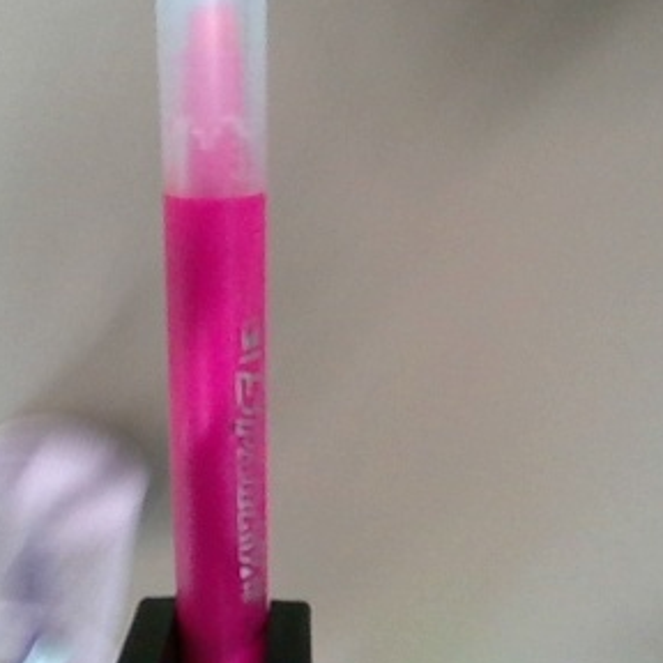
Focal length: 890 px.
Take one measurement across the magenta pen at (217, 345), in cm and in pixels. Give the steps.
Actual span ≈ 1.4 cm
Endpoints: (168, 346), (264, 345)
Span in the image = √((264 − 168)² + (346 − 345)²) = 96 px
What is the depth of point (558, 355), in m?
0.362
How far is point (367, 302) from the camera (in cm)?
34.8
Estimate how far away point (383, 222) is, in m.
0.320
